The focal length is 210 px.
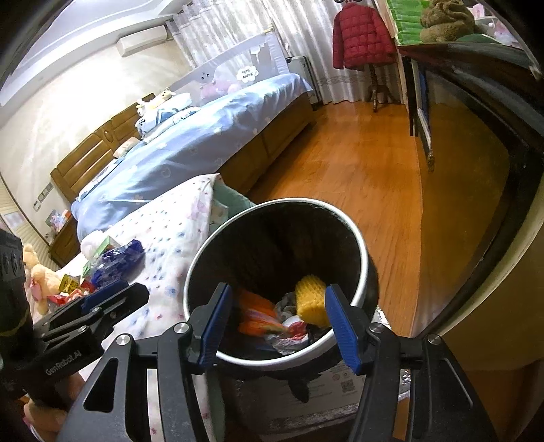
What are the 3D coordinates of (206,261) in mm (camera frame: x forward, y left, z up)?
(243, 83, -33)

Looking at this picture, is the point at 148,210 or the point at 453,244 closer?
the point at 453,244

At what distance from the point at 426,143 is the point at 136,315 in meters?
0.844

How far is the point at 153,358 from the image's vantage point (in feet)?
0.198

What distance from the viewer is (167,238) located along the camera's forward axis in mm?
254

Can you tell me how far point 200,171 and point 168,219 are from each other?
0.516 metres

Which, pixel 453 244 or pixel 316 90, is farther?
pixel 316 90

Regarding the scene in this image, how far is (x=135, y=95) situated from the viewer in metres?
1.580

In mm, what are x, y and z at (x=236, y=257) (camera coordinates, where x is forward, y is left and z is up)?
(278, 51, -32)

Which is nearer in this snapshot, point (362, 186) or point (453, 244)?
point (453, 244)

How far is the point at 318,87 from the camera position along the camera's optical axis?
174.5cm

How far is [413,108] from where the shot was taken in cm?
71.2

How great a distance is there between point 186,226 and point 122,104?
2426 millimetres

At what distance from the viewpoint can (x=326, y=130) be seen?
1.401 meters

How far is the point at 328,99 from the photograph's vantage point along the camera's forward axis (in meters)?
1.868

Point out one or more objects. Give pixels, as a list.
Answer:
- orange wrapper (258, 313)
- yellow foam net (311, 299)

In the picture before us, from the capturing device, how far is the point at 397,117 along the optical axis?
1.276 metres

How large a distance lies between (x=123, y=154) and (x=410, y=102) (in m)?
2.334
